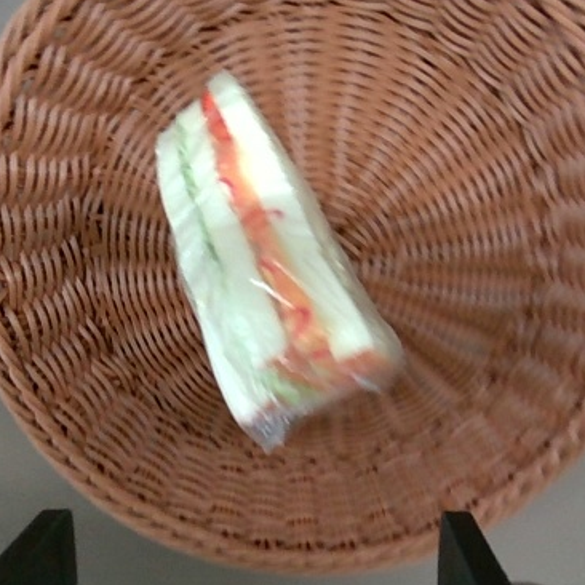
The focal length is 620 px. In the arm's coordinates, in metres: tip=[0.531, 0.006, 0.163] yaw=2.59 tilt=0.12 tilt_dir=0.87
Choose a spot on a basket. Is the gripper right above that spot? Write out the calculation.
Basket: pixel (448, 88)
Spot straight below the gripper: (287, 334)
Error right in the picture ≈ 0.074 m
Error up in the picture ≈ 0.117 m
Picture right, in the arm's axes = (cos(yaw), sin(yaw)) = (cos(2.59), sin(2.59)) = (-0.852, 0.524)
Picture up, in the arm's axes = (-sin(yaw), cos(yaw)) = (-0.524, -0.852)
Move = error right · picture right + error up · picture up = 0.074 · (-0.852, 0.524) + 0.117 · (-0.524, -0.852) = (-0.124, -0.061) m
New position = tip + move = (0.531, 0.006) + (-0.124, -0.061) = (0.407, -0.055) m
Length of the move = √((-0.124)² + (-0.061)²) = 0.138 m
Lined up (within 0.02 m)? 0.138 ≥ 0.02, so no
